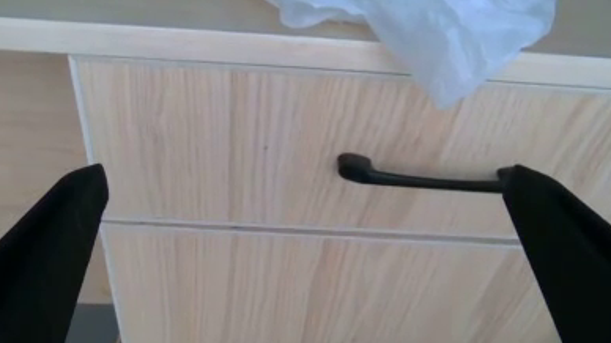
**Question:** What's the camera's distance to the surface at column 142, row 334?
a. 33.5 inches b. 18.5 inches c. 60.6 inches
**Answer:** b

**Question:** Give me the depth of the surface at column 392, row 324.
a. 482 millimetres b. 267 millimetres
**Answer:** a

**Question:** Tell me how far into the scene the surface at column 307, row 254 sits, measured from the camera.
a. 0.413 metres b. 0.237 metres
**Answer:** a

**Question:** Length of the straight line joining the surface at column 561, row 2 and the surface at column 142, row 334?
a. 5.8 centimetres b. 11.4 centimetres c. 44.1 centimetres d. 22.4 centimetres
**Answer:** c

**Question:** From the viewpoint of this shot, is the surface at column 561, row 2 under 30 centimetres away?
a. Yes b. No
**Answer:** b

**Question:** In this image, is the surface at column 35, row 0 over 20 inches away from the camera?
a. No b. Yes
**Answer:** a

